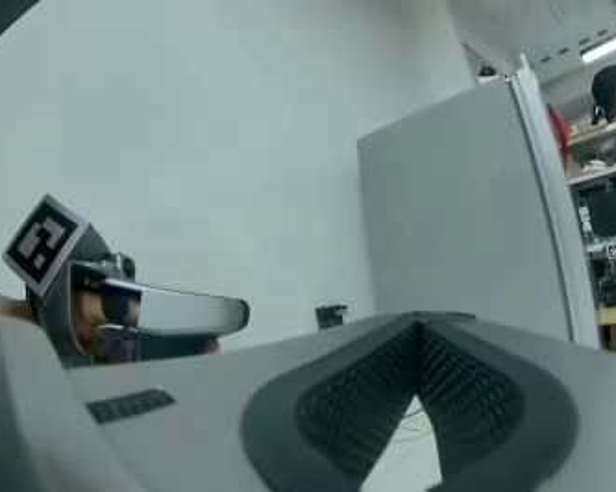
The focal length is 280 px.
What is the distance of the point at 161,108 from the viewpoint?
0.720 meters

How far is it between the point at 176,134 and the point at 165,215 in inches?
8.38

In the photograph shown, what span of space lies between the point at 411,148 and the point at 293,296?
0.527m

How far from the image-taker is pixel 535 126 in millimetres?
404

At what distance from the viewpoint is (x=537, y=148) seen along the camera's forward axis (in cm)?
41.2

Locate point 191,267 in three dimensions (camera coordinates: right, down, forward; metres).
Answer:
(-0.288, 0.058, 0.739)

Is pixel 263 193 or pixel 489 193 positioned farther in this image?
pixel 263 193

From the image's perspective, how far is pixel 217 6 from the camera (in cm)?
78.3

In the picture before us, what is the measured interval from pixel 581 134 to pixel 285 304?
295.4 centimetres

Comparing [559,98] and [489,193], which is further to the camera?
[559,98]

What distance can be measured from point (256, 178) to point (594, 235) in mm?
2806

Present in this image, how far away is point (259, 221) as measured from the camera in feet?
2.680

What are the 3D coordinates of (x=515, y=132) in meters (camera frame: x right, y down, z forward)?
(0.432, -0.233, 0.449)

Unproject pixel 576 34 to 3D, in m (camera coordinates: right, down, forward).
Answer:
(2.465, -2.006, 1.329)

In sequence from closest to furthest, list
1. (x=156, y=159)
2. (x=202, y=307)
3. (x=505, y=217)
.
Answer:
(x=202, y=307), (x=505, y=217), (x=156, y=159)

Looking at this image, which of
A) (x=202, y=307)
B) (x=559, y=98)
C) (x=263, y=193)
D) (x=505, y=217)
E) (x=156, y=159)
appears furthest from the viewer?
(x=559, y=98)

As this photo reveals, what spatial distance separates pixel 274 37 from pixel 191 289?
2.786 ft

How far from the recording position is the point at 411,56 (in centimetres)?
120.1

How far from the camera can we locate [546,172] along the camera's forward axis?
40.4cm

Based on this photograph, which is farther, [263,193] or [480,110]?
[263,193]

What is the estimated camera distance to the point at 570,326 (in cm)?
41.1

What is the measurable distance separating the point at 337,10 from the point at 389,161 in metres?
0.875

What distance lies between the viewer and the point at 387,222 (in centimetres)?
77.3
